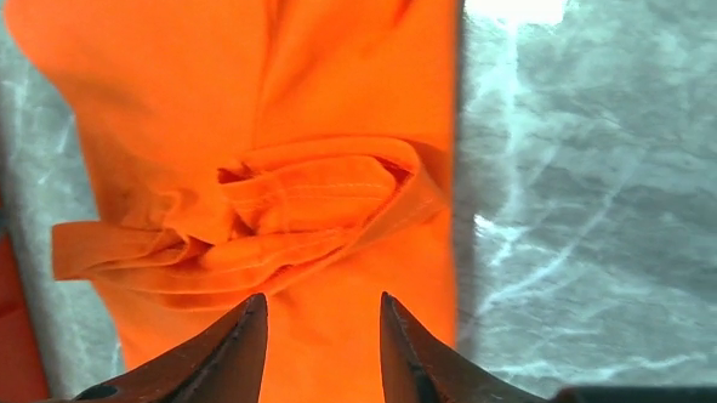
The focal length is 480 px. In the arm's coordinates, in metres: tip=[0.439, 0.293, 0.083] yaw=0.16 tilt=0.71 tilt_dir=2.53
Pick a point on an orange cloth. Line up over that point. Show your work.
Orange cloth: at (262, 102)
Going straight down, the gripper lands at: (395, 248)
Offset right in the picture ≈ -0.057 m
Offset up in the picture ≈ 0.053 m
Picture right, in the arm's axes = (cos(yaw), sin(yaw)) = (cos(0.16), sin(0.16)) = (0.987, 0.159)
Picture up, in the arm's axes = (-sin(yaw), cos(yaw)) = (-0.159, 0.987)
Move = offset right × picture right + offset up × picture up = -0.057 × (0.987, 0.159) + 0.053 × (-0.159, 0.987) = (-0.065, 0.043) m
Goal = tip + move = (0.439, 0.293) + (-0.065, 0.043) = (0.374, 0.336) m
Length of the move = √((-0.065)² + 0.043²) = 0.078 m
Already lined up (within 0.02 m)? 0.078 ≥ 0.02, so no
